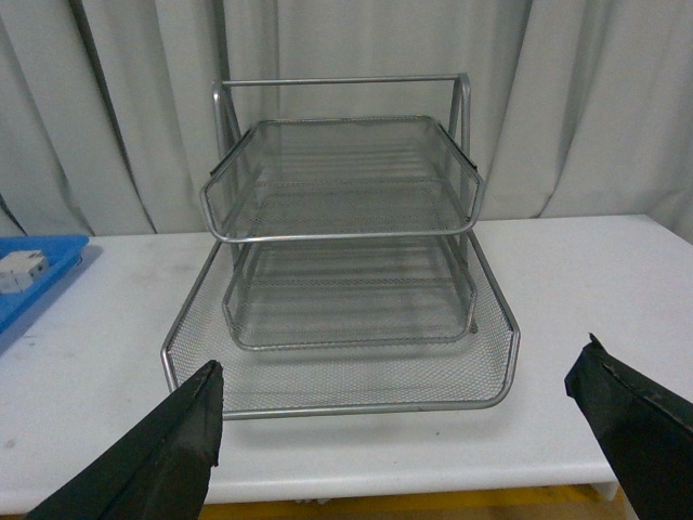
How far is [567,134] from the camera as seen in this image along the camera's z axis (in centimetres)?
68.6

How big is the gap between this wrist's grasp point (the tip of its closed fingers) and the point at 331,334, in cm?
42.4

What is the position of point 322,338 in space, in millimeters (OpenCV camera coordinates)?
(-30, 87, 513)

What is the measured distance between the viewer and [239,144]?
1.777 ft

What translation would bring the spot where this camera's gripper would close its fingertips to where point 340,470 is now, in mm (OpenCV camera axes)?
(-13, 152, 264)

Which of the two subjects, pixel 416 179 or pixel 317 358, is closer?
pixel 317 358

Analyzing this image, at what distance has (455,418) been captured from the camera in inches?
16.04

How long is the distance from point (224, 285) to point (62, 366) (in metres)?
0.212

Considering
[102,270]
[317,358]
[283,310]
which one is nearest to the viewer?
[317,358]

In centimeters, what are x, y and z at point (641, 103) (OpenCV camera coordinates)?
(43.0, -23.6, 62.4)

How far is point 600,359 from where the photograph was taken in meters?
0.091

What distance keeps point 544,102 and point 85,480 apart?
73.2cm

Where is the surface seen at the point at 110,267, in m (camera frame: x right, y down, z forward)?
(-0.371, 0.003, 0.674)

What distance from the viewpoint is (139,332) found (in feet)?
1.764

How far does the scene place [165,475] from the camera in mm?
73

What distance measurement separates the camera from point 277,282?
2.016 ft

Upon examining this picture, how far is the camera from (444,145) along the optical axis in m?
0.586

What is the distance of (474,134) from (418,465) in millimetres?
505

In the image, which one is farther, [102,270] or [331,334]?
[102,270]

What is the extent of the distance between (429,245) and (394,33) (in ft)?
1.028

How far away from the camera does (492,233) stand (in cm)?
73.0

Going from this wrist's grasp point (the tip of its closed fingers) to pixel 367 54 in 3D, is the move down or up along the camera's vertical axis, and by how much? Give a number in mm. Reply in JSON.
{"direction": "up", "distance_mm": 322}

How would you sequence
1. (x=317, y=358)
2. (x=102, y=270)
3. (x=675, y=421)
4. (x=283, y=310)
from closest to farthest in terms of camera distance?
1. (x=675, y=421)
2. (x=317, y=358)
3. (x=283, y=310)
4. (x=102, y=270)

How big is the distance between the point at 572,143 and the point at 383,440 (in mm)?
566

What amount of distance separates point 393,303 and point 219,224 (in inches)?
10.06

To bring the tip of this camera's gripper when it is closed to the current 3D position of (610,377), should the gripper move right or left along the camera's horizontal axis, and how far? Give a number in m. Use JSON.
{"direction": "right", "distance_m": 0.046}

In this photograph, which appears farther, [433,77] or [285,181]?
[285,181]
